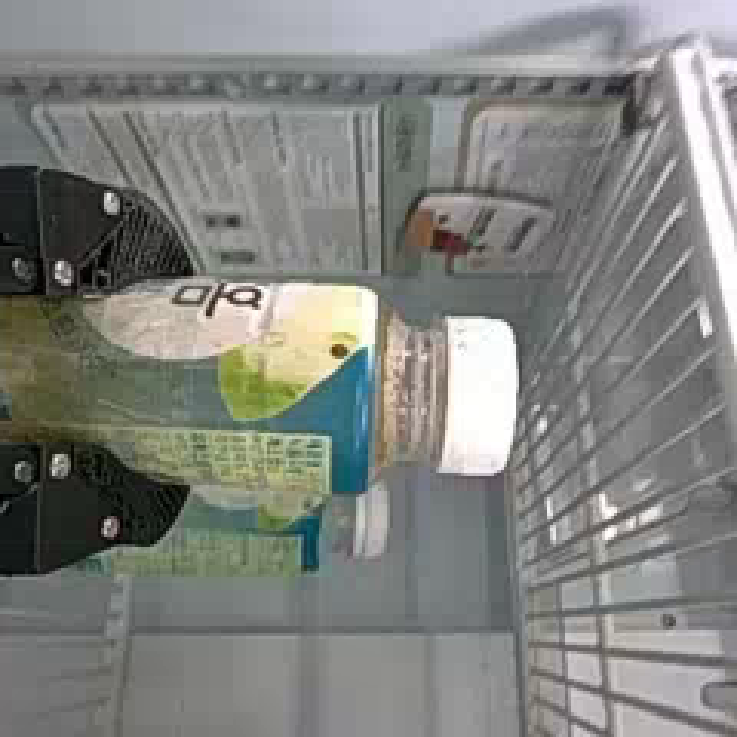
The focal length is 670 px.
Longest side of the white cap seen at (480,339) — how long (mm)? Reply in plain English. It comes to about 38 millimetres.
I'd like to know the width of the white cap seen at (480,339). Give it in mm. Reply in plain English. Somewhere near 16 millimetres.
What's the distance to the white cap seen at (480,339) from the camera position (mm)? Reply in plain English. Maybe 162 millimetres.
